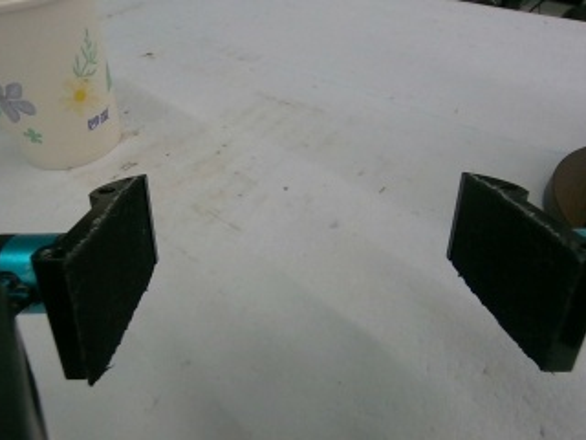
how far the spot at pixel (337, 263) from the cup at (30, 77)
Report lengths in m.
0.150
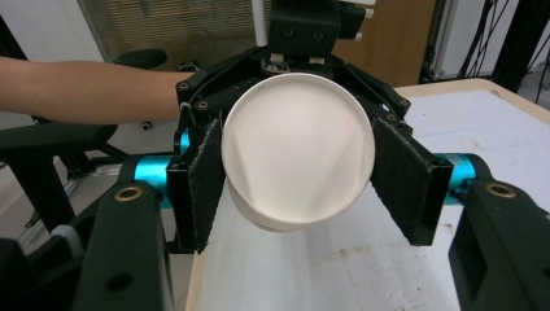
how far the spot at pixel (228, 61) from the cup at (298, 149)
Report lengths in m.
0.112
